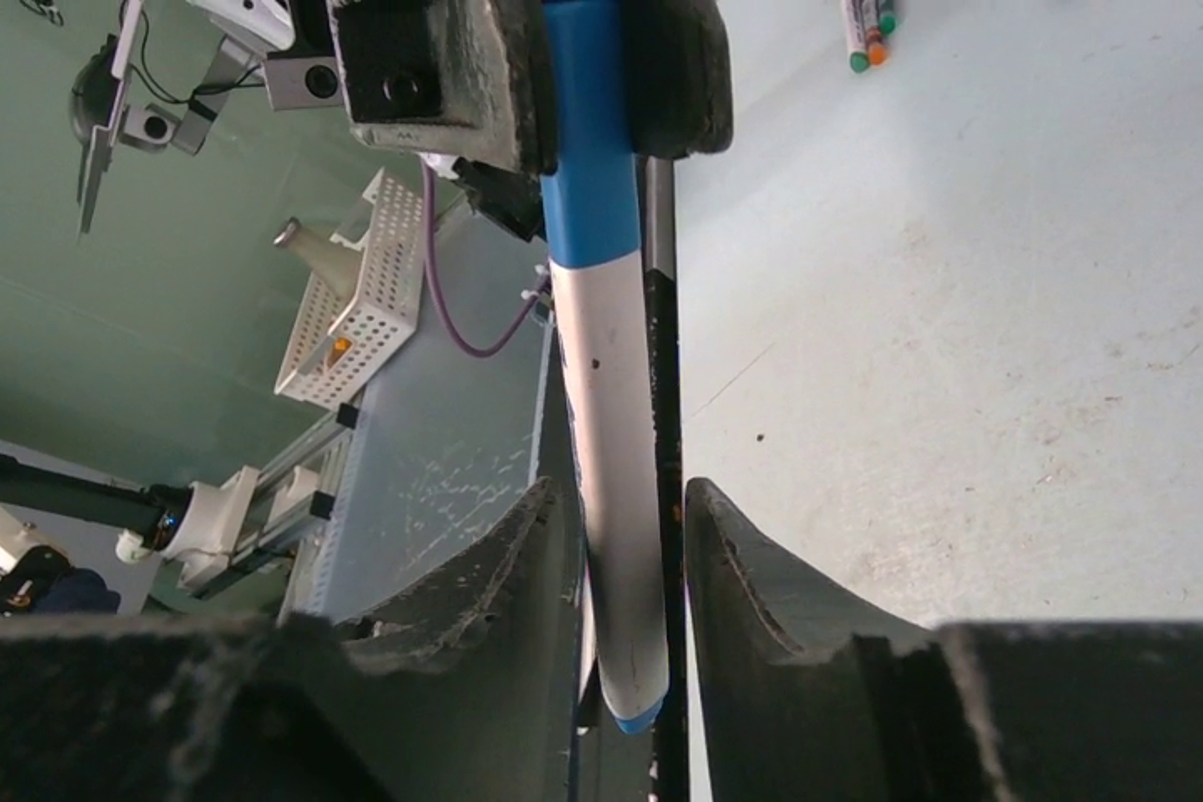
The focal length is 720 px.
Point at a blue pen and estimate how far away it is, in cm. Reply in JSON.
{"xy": [587, 192], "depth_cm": 8.6}
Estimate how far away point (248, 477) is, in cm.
104.4
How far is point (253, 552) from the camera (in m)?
0.914
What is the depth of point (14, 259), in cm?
139.4
